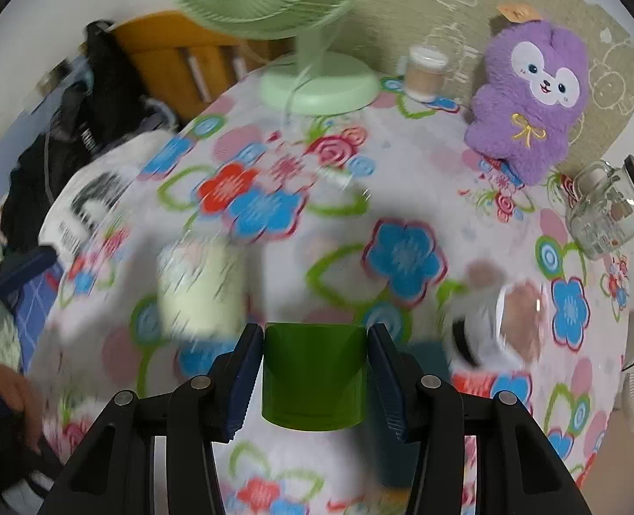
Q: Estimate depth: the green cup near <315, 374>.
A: 102mm, roughly.
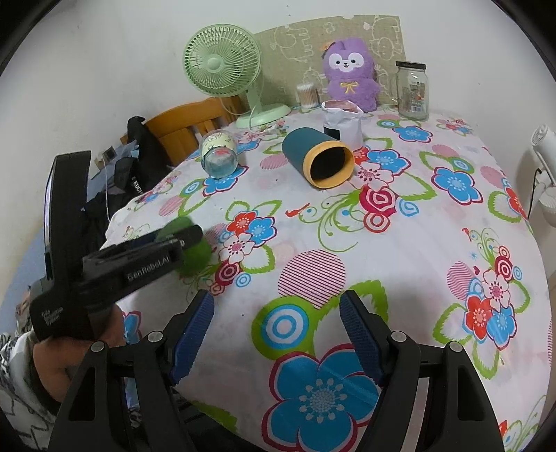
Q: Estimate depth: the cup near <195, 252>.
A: 203mm, roughly.
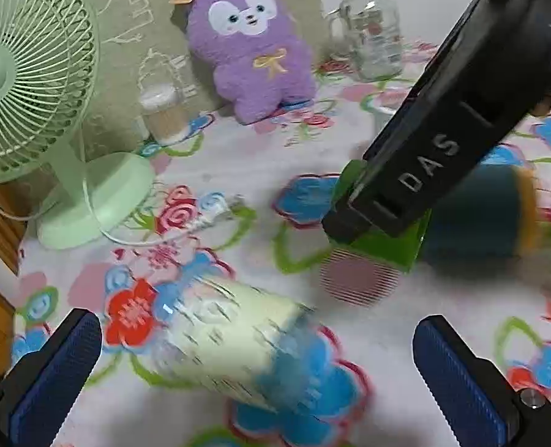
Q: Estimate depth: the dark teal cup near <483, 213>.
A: 215mm, roughly.
